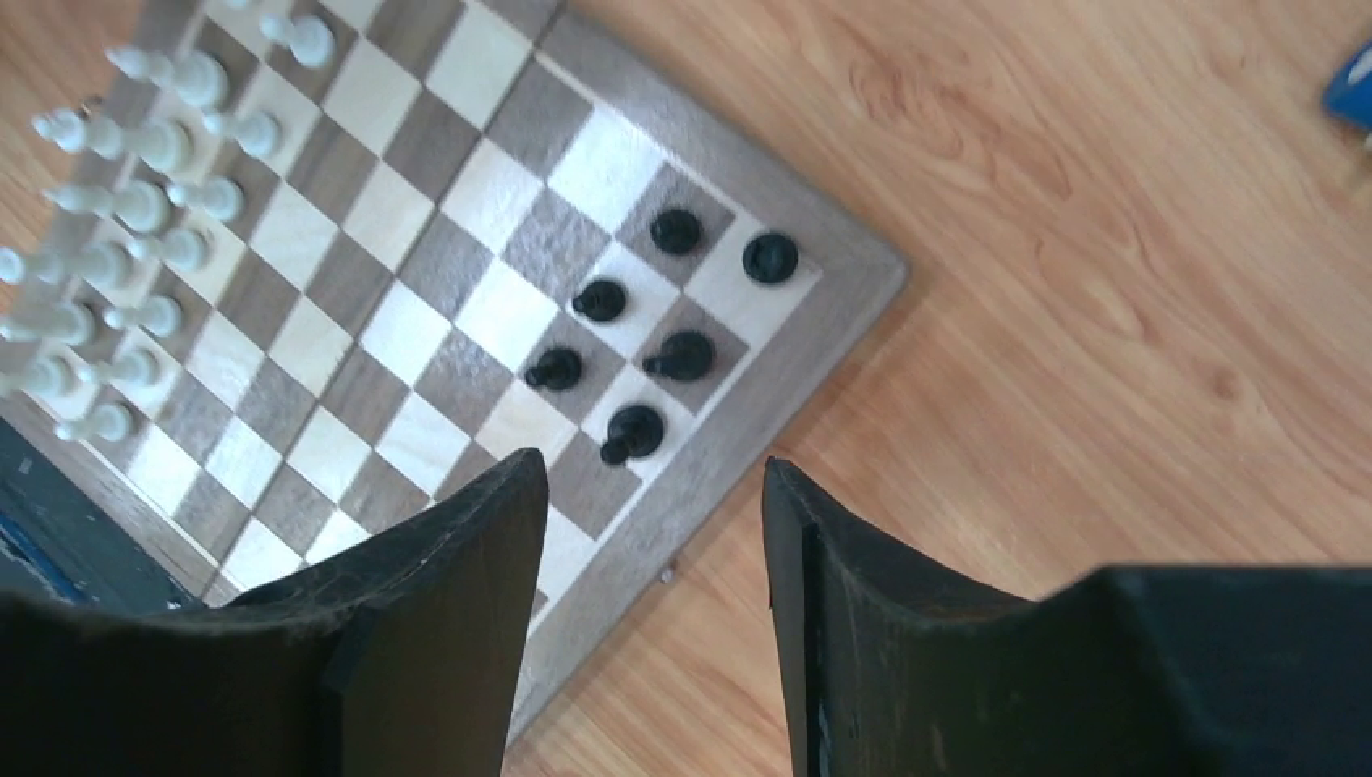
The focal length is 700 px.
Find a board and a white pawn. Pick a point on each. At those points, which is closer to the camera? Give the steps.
Board: pixel (470, 178), depth: about 24.2 cm
White pawn: pixel (154, 316), depth: about 27.5 cm
Comparison: 24.2 < 27.5
Answer: board
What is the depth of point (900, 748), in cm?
6.3
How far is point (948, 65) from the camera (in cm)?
22.7
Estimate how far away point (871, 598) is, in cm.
6.9
